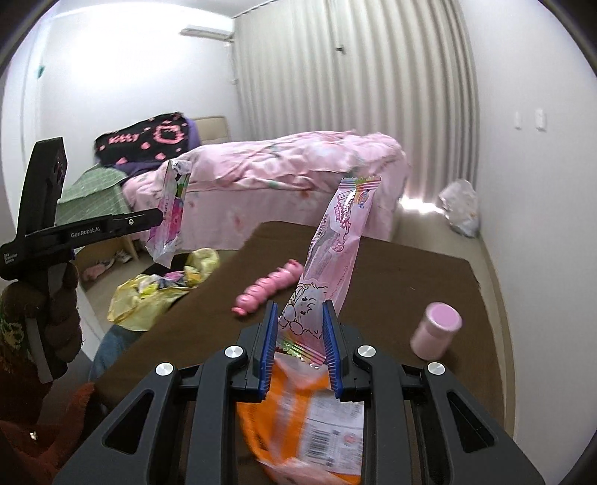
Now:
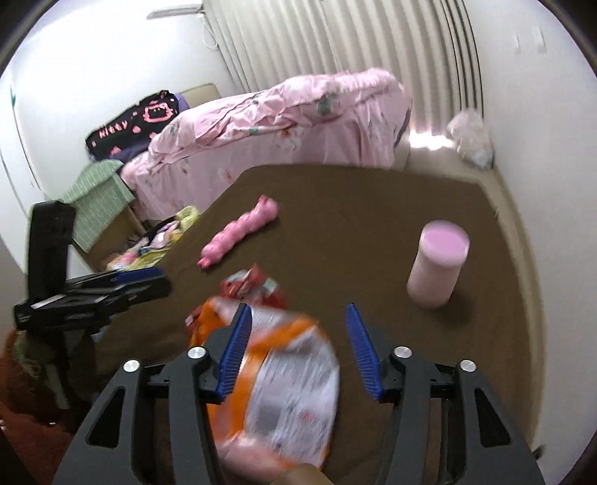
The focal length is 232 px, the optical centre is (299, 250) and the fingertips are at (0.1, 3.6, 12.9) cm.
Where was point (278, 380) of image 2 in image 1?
[324, 412]
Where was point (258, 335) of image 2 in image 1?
[308, 381]
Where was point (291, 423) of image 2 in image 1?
[337, 445]
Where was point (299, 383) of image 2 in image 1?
[340, 414]
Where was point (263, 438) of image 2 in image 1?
[317, 456]
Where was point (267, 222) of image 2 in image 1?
[295, 282]
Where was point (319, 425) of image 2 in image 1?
[356, 444]
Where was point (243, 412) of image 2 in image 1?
[298, 438]
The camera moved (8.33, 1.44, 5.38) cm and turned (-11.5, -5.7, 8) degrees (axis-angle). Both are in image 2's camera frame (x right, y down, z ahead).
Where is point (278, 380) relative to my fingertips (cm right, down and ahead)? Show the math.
In image 1: (324, 412)
Lens distortion: too large to triangulate
Depth by eye ~ 15.7 cm
Right of the camera ~ -1.6 cm
Down from the camera ~ 10.0 cm
Offset = (right, down, depth) - fingertips = (-1.6, 10.0, 15.7) - (0.1, 3.6, 12.9) = (-1.7, 6.4, 2.8) cm
If I closed now, would that point be between the fingertips? no
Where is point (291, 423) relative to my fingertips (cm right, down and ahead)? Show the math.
In image 1: (337, 445)
Lens distortion: too large to triangulate
Depth by eye ~ 13.4 cm
Right of the camera ~ -0.6 cm
Down from the camera ~ 12.6 cm
Offset = (right, down, depth) - fingertips = (-0.6, 12.6, 13.4) - (0.1, 3.6, 12.9) = (-0.7, 9.0, 0.5) cm
If I closed now, would that point be between the fingertips? no
